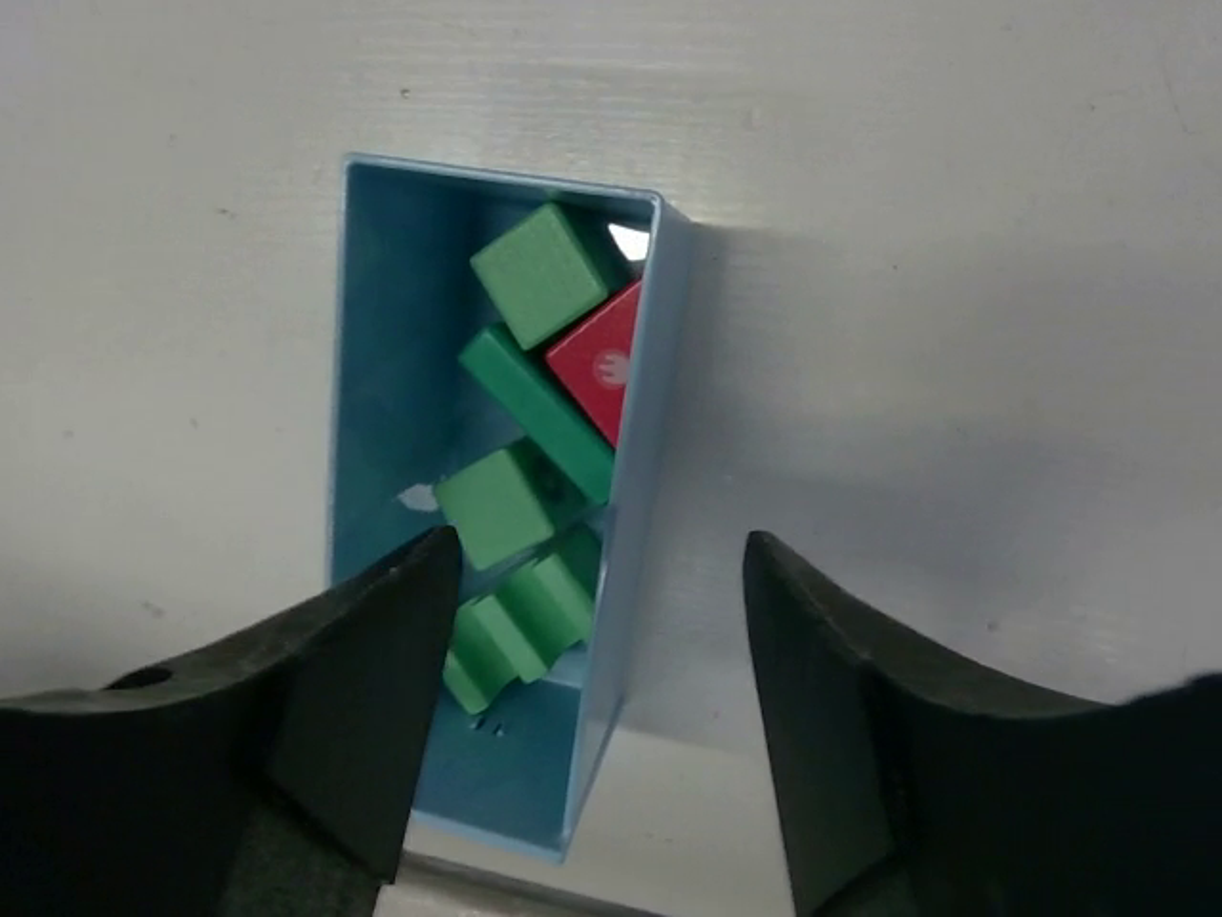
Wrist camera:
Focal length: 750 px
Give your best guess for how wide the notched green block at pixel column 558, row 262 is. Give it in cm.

2.8

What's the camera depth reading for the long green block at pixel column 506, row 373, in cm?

21.0

